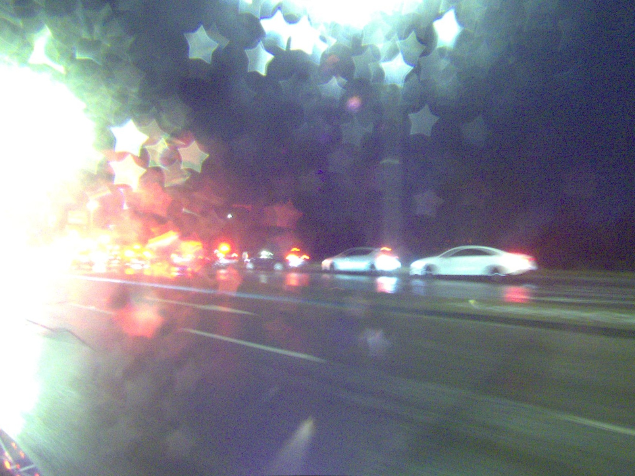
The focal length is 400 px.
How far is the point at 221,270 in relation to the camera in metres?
28.5

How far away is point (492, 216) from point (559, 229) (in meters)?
28.5

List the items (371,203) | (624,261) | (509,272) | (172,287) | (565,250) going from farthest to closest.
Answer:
(565,250) > (371,203) > (624,261) > (509,272) > (172,287)

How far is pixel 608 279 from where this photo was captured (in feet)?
61.2

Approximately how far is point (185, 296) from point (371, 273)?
35.2 feet

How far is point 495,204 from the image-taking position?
31.5 meters

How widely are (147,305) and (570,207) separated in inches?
2308

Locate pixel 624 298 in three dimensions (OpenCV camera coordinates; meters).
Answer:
(7.35, 1.41, 9.67)

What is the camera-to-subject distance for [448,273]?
1696 cm

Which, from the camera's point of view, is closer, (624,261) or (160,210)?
(624,261)

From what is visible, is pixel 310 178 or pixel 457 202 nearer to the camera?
pixel 457 202

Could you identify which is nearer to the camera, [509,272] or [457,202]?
[509,272]

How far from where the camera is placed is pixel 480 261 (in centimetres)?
1617

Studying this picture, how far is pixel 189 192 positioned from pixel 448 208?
2859cm

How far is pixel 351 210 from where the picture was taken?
37.3m

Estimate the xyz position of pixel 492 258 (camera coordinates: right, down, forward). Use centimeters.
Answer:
(696, 80, 1592)

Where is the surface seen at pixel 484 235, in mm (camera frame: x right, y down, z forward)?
(13366, -178, 32089)

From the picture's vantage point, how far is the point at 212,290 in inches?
496

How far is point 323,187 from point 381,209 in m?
8.94

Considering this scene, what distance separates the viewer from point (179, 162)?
45214 millimetres

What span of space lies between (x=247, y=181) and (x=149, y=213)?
1193 centimetres

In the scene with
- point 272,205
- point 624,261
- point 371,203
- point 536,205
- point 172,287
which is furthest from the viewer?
point 272,205

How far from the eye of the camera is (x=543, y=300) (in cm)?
971
